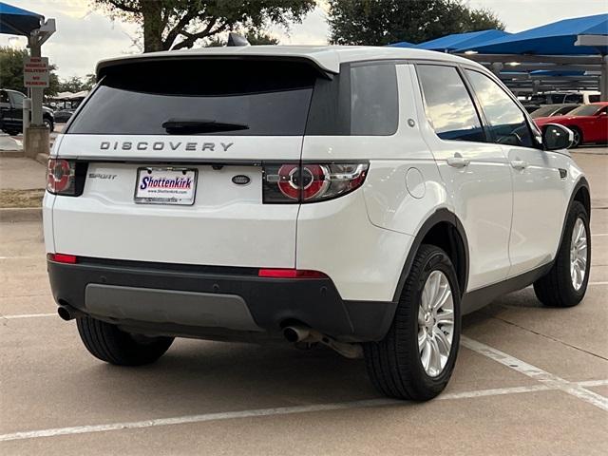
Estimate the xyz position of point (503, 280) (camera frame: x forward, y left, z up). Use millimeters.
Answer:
(5371, -1246, -330)

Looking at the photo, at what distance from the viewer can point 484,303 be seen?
5.24 m

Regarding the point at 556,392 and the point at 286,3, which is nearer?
the point at 556,392

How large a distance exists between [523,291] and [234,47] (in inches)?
152

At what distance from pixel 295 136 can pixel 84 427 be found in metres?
1.72

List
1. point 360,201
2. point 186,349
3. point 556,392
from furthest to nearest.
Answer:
point 186,349
point 556,392
point 360,201

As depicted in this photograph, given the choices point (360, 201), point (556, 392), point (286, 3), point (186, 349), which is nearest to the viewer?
point (360, 201)

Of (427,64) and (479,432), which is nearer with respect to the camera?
(479,432)

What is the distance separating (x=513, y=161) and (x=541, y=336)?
121 cm

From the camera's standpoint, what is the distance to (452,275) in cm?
455

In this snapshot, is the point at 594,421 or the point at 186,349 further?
the point at 186,349

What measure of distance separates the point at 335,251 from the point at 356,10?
42708mm

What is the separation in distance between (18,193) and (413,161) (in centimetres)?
1072

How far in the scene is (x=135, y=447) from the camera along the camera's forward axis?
3.83 metres

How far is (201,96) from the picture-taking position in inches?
163

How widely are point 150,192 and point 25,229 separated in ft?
24.2

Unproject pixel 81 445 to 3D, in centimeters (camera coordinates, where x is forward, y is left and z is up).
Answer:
(388, 101, -98)

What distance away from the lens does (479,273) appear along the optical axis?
500 cm

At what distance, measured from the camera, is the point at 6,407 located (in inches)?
173

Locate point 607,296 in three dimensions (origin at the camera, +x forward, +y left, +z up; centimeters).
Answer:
(695, -246, -56)

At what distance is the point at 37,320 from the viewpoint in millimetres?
6184

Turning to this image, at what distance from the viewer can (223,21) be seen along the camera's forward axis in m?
21.7

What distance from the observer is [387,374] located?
13.8 feet
